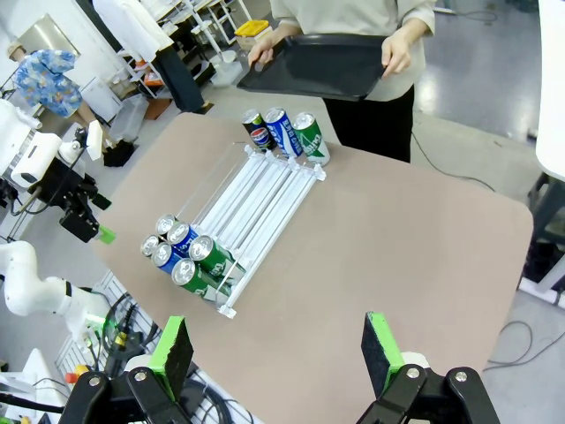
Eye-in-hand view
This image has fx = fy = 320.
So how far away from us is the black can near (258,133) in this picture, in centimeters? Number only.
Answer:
77.9
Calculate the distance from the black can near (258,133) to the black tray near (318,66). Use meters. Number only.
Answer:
0.232
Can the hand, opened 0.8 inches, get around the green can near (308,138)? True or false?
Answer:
False
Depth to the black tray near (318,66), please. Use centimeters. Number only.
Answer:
74.9
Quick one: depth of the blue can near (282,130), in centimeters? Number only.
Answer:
71.0
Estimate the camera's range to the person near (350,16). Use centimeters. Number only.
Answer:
68.1
